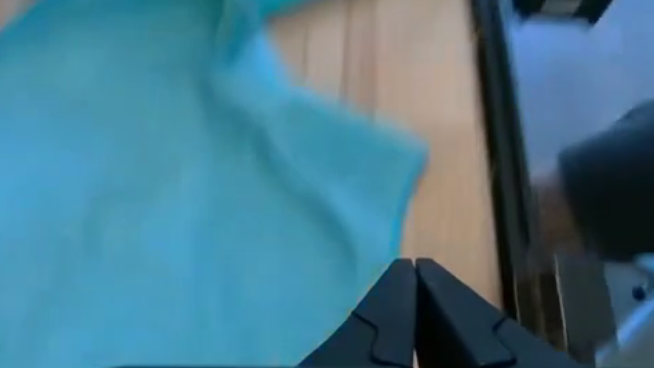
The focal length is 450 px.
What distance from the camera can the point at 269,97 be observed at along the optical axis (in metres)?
0.307

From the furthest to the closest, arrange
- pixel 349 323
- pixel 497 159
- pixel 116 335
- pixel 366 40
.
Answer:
1. pixel 366 40
2. pixel 497 159
3. pixel 116 335
4. pixel 349 323

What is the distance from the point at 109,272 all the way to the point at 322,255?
11.9 centimetres

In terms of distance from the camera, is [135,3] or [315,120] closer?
[315,120]

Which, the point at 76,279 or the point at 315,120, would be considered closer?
the point at 76,279

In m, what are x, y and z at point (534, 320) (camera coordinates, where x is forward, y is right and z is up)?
(0.211, 0.104, -0.068)

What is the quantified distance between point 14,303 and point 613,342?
11.93 inches

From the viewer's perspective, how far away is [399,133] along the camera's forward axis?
0.294 metres

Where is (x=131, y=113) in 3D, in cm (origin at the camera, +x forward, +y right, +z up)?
(30.3, -12.5, 4.5)

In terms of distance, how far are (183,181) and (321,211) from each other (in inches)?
3.39

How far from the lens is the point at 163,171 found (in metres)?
0.285

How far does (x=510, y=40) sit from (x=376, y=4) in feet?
0.342

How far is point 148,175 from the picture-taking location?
283mm

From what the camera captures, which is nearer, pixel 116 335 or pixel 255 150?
pixel 116 335

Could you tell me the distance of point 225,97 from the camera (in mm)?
308

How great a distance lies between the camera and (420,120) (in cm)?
29.9

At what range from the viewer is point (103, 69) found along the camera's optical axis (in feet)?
1.045

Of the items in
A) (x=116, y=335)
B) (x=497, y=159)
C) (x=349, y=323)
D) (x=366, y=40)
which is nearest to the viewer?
(x=349, y=323)

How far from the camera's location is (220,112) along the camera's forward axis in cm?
30.3

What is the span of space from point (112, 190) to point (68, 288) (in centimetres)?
6.0

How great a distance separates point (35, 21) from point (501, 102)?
0.331 meters

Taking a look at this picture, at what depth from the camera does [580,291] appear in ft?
0.626

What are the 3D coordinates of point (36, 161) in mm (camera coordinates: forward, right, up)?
(289, -175, 13)
